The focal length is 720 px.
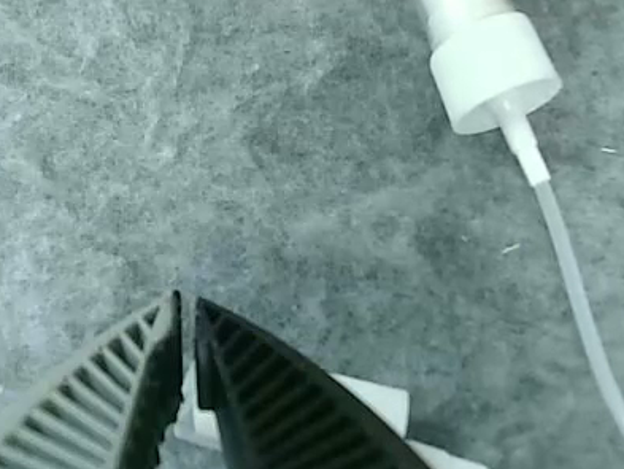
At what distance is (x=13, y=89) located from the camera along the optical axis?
0.183m

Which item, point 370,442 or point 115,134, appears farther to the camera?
point 115,134

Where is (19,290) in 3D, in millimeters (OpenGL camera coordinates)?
(-72, -14, -173)

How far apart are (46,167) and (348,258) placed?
3.17 inches

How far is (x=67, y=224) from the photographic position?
0.580ft

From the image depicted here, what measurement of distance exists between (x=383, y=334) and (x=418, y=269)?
19 mm

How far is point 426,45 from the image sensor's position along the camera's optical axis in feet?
0.633

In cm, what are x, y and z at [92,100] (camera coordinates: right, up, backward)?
(-5.7, 3.5, -18.4)

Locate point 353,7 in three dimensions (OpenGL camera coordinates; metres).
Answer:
(0.011, 0.061, -0.193)

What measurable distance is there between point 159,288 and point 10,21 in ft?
0.272

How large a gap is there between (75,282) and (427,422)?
3.64 inches

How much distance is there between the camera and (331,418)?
106 millimetres

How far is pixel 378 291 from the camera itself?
0.179 meters

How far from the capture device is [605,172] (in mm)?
190

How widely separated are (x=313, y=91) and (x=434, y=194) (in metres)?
0.041

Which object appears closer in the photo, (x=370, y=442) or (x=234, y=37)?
(x=370, y=442)

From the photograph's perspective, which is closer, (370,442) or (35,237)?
(370,442)

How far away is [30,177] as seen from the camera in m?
0.179

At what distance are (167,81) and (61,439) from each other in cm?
11.3

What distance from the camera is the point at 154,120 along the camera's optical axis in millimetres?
184

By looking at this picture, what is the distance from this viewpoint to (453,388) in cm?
17.7
